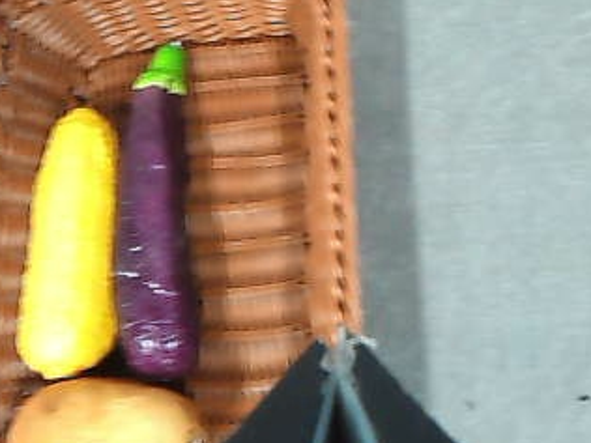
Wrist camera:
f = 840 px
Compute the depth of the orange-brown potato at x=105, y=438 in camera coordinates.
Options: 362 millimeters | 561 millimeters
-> 362 millimeters
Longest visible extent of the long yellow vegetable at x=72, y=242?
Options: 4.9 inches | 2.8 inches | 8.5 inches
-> 4.9 inches
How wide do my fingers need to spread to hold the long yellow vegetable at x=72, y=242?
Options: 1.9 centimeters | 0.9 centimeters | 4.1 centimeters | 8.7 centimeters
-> 4.1 centimeters
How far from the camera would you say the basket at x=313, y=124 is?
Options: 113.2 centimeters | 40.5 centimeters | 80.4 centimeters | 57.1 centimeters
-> 40.5 centimeters
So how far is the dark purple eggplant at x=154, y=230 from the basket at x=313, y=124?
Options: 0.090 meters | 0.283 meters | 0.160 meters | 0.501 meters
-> 0.090 meters
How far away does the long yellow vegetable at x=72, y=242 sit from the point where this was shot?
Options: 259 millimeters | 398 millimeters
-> 398 millimeters
